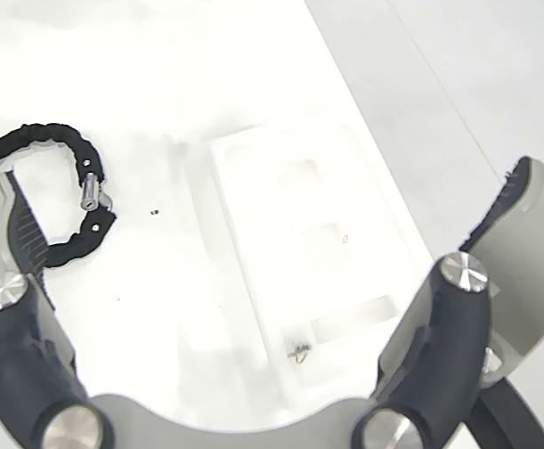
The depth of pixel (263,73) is 0.596 meters.
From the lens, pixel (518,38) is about 1.547 meters away.
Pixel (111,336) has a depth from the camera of 0.474 meters.
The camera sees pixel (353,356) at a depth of 0.475 meters.
